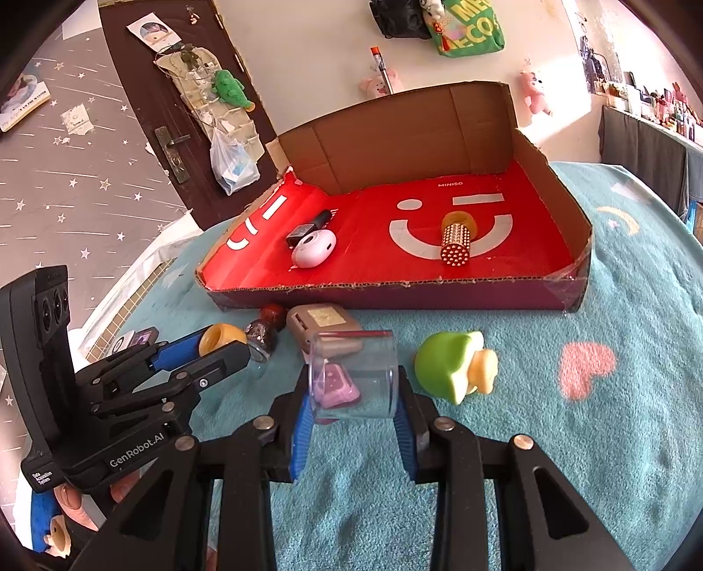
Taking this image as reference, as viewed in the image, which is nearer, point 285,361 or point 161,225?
point 285,361

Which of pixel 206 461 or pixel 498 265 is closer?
pixel 206 461

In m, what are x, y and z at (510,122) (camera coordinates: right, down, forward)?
(0.204, -0.236, 0.243)

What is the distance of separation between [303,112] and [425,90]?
124.9cm

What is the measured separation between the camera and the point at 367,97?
1.01 m

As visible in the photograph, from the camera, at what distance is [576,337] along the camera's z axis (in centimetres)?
13.5

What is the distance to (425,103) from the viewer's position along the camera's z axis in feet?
0.90

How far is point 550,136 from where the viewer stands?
87.7cm

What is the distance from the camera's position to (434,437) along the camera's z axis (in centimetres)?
7.2

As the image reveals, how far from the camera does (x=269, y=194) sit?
0.37 metres

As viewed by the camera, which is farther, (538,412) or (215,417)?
(215,417)

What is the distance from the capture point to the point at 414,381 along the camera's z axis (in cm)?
16.4

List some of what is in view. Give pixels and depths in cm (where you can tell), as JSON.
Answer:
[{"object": "clear plastic cup", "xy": [354, 374]}, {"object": "green toy", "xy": [453, 365], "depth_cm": 13.2}]

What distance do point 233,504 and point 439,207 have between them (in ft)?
1.08

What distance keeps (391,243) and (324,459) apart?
0.687ft

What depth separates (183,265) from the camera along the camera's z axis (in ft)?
1.66

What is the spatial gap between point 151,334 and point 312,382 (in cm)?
37.0

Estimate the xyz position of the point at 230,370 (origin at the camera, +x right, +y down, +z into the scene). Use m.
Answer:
(-0.074, 0.039, 0.148)
